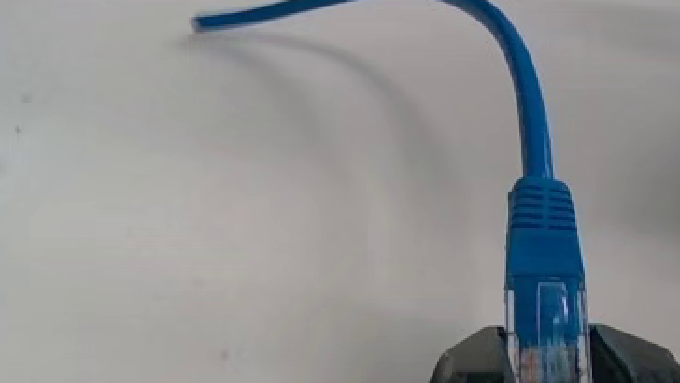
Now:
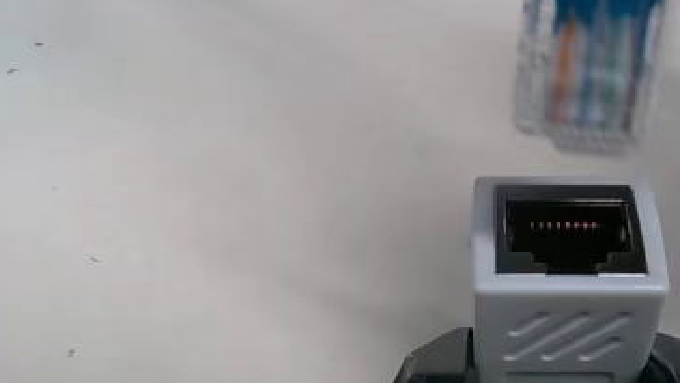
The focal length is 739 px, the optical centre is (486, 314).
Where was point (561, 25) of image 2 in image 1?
moved
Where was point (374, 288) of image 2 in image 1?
[431, 254]
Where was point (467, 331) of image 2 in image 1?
on the gripper
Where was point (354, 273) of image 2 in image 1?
[411, 245]
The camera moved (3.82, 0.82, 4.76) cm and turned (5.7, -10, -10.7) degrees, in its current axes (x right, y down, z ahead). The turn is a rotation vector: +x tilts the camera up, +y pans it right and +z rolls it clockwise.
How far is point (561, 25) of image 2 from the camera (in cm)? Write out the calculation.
Match in image 1: it moved, so can't triangulate
Depth by eye ≈ 6.8 cm
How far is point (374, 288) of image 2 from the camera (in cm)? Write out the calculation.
Match in image 1: (431, 254)
Lens distortion: small
Without the rotation = (431, 254) rotated by (-5.7, 10, 10.7) degrees = (565, 330)
Disparity in x = 565 - 374 = 191 px
Pixels from centre = 565 - 486 = 79 px
Depth = (focal length · move right - pixels from centre · move ahead) / disparity = (739 · 3.82 - 79 · 4.76) / 191 = (2822.98 - 376.04) / 191 = 2446.94 / 191 = 12.8 cm
